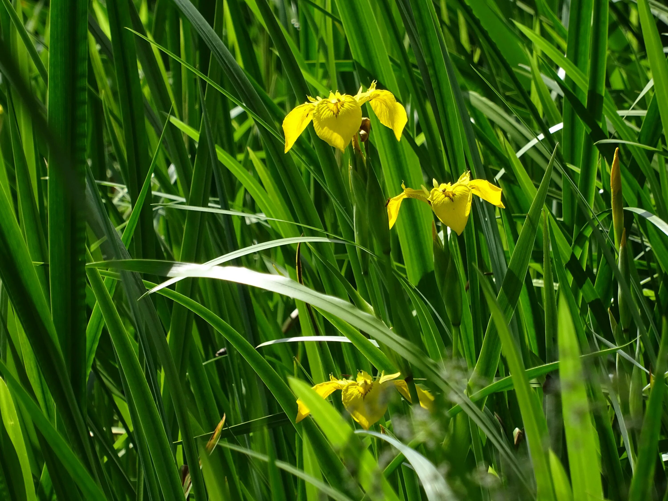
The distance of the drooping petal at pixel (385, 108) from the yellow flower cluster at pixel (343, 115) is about five centimetres.
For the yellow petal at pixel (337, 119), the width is three centimetres.
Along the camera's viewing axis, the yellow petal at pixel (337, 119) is fifty-three centimetres out.
